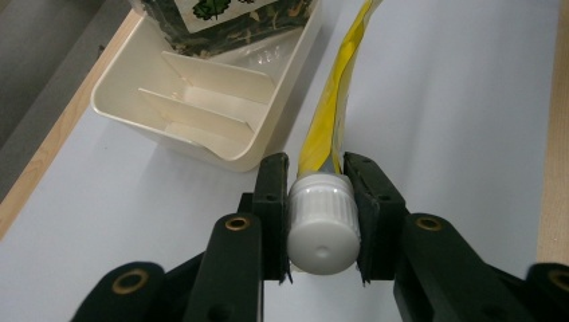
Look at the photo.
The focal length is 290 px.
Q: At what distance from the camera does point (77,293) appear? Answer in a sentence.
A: From the viewpoint of this photo, point (77,293) is 28.3 cm away.
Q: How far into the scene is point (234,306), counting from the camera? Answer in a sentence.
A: The depth of point (234,306) is 4.9 cm.
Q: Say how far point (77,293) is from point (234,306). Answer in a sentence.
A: The distance from point (77,293) to point (234,306) is 32.3 cm.
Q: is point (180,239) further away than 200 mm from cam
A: yes
